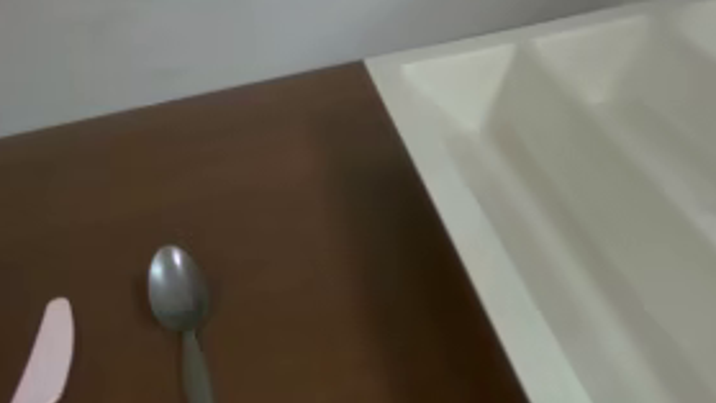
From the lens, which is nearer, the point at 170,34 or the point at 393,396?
the point at 393,396

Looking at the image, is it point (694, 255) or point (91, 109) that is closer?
point (694, 255)

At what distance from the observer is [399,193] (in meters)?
0.462

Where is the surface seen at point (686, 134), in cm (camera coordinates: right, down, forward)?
(18.0, -3.7, 46.6)

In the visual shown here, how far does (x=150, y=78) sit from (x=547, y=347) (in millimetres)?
418

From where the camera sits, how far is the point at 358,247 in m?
0.425

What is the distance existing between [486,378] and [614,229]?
10.5 centimetres

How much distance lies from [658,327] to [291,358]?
15.4 cm

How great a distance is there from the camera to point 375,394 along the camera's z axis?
0.339m

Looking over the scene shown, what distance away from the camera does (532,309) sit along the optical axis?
303mm

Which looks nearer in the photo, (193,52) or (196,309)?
(196,309)

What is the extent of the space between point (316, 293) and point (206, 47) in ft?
0.916

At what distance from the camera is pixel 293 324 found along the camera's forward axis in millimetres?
382

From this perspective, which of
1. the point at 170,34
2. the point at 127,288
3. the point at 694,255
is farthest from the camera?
the point at 170,34

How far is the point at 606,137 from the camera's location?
0.401 meters

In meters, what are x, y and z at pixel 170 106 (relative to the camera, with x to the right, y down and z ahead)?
(-0.139, -0.070, 0.606)

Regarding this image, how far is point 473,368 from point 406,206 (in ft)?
0.409

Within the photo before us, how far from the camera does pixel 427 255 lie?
1.348 feet

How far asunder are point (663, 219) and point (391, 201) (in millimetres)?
149

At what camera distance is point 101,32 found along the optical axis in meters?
0.588

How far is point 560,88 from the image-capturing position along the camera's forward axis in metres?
0.452

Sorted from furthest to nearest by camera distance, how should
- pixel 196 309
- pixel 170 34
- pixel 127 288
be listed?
pixel 170 34 > pixel 127 288 > pixel 196 309

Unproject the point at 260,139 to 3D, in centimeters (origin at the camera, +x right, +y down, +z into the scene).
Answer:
(-6.4, -4.0, 54.1)
